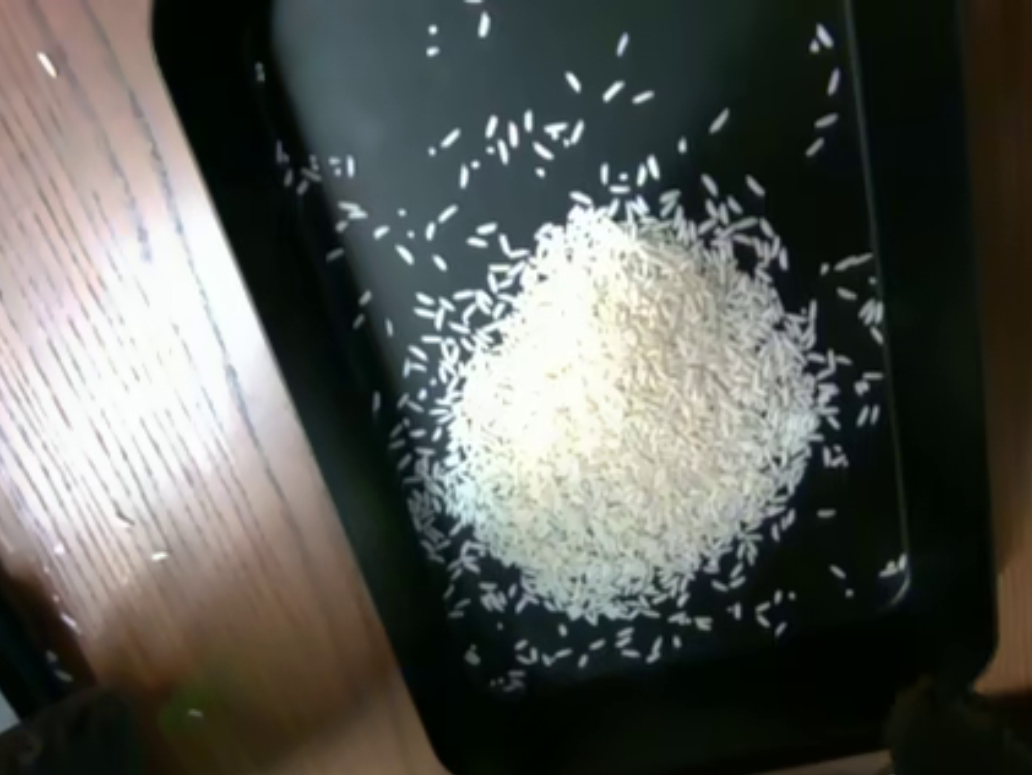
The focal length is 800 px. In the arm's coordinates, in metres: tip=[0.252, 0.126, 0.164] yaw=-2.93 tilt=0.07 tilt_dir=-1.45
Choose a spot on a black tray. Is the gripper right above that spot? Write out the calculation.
Black tray: at (305, 77)
Spot straight below the gripper: (504, 347)
Gap right in the picture ≈ -0.058 m
Gap up in the picture ≈ 0.079 m
Picture right, in the arm's axes = (cos(yaw), sin(yaw)) = (cos(-2.93), sin(-2.93)) = (-0.978, -0.210)
Picture up, in the arm's axes = (-sin(yaw), cos(yaw)) = (0.210, -0.978)
Move = gap right * picture right + gap up * picture up = -0.058 * (-0.978, -0.210) + 0.079 * (0.210, -0.978) = (0.073, -0.065) m
Target = tip + move = (0.252, 0.126) + (0.073, -0.065) = (0.325, 0.061) m
Distance to move = sqrt(0.073^2 + (-0.065)^2) = 0.098 m
Lined up (within 0.02 m)? 0.098 >= 0.02, so no
